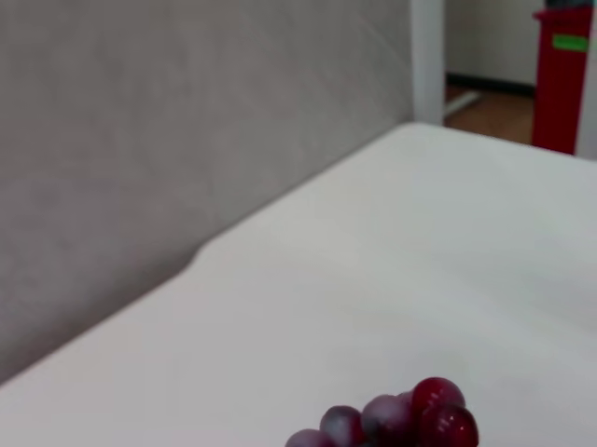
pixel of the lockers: Not in view
smooth white table (x, y): (420, 279)
